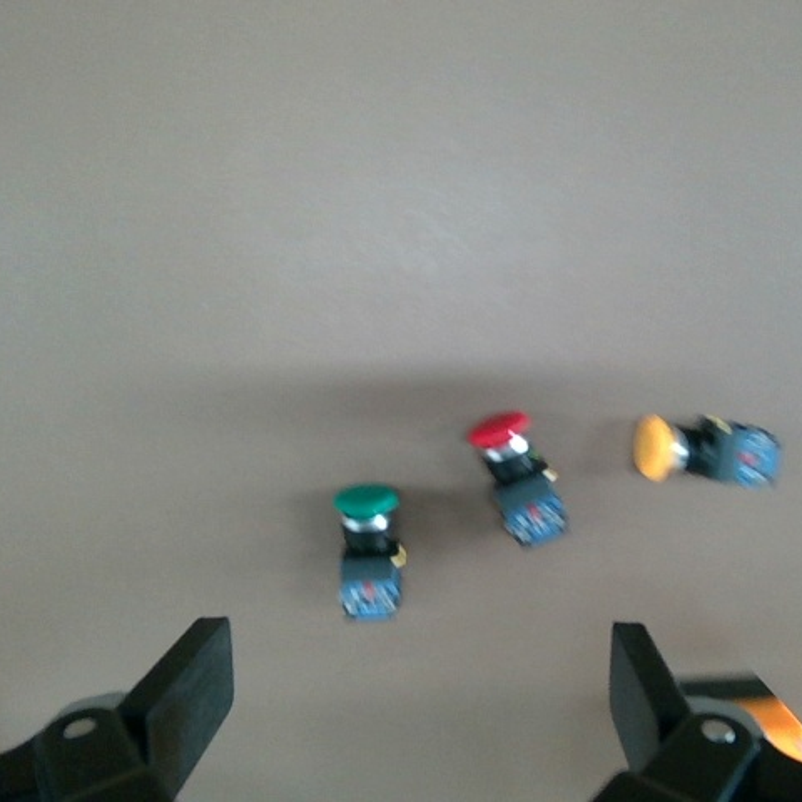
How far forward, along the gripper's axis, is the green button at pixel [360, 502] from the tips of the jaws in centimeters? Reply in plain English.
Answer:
The remaining forward travel before the fingers are even with the green button at pixel [360, 502] is 22.6 centimeters.
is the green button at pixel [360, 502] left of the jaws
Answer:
Yes.
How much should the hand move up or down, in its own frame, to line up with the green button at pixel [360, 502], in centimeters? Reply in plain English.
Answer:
The TCP, moving up or down in the tool frame to center on the green button at pixel [360, 502], needs to go 2.6 centimeters down.
